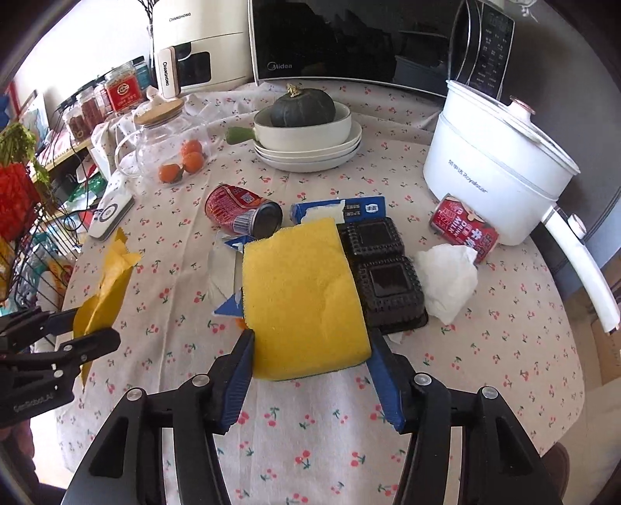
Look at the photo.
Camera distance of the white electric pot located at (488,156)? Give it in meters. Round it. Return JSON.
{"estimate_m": 0.20}
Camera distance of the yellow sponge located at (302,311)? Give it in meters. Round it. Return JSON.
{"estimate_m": 0.12}
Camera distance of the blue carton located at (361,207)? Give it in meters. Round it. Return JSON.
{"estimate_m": 0.22}
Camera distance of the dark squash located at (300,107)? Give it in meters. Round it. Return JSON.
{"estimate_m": 0.27}
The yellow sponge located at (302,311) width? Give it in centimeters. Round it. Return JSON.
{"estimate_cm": 6}
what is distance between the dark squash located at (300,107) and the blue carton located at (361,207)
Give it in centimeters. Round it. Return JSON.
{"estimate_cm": 18}
